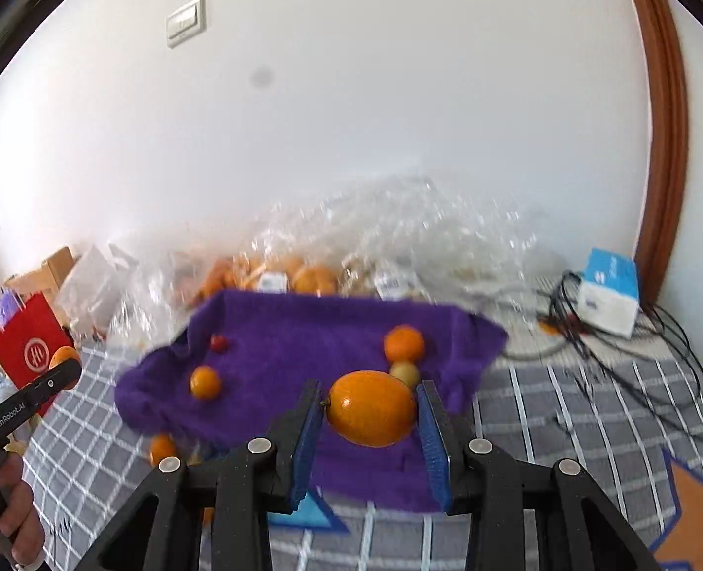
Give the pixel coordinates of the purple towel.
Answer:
(304, 341)

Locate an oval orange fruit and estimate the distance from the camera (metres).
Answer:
(371, 408), 0.096 metres

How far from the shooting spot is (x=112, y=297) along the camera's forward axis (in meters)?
0.52

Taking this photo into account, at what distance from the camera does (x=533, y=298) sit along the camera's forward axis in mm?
347

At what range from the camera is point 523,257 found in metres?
0.36

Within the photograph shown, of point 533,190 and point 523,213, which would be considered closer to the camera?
point 523,213

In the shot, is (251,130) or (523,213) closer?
(523,213)

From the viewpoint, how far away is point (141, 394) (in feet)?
0.81

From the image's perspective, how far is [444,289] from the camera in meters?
0.37

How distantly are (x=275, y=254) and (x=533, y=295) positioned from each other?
377 millimetres

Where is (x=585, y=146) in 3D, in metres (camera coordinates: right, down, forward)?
(0.350, -0.225, 0.326)

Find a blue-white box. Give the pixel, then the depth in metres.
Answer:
(608, 296), 0.272 metres

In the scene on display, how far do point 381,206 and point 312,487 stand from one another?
0.36m

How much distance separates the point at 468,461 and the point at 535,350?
277 millimetres

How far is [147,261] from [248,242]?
19.6 cm

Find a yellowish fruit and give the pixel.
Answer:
(405, 371)

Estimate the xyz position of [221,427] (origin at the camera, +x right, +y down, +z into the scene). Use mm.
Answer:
(-126, 132, 248)

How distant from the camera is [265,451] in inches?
2.83

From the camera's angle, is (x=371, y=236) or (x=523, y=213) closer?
(x=523, y=213)

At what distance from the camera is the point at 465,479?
0.06 m

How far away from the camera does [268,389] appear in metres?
0.29

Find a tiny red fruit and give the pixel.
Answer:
[218,342]
